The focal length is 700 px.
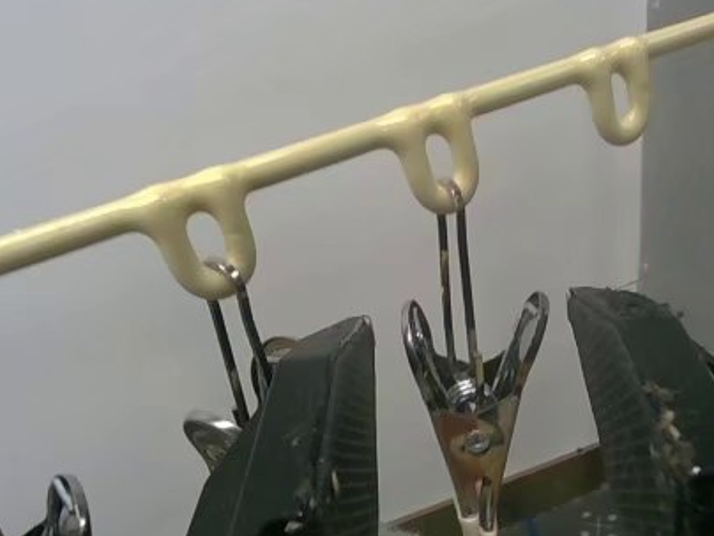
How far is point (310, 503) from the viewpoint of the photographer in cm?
6.7

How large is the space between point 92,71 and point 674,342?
567 mm

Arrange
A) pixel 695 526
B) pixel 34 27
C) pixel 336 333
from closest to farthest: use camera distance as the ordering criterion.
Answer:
pixel 695 526 < pixel 336 333 < pixel 34 27

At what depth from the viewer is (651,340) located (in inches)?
3.10

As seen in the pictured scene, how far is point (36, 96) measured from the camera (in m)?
0.560

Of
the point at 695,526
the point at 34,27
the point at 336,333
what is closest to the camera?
the point at 695,526

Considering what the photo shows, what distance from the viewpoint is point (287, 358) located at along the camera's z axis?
0.296 feet

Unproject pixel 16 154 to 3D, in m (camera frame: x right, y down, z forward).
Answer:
(-0.264, -0.088, 0.571)

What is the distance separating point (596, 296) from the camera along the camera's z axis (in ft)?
0.309

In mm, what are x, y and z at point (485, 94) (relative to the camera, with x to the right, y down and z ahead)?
(20, -27, 106)

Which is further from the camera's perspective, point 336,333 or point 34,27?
point 34,27

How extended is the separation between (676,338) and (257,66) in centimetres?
56.3

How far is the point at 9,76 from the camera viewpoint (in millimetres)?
550

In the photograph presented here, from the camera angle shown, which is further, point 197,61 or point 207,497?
point 197,61

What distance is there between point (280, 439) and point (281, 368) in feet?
0.045

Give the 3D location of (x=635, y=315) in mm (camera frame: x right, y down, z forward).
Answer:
(35, 6, 84)

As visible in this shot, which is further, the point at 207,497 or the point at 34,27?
the point at 34,27

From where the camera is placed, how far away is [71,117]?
0.573 meters

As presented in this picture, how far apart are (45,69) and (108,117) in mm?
55

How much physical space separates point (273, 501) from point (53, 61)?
56.4 centimetres

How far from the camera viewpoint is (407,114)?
4.04 inches

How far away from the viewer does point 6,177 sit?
57.5 cm

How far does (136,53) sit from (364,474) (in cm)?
55.1
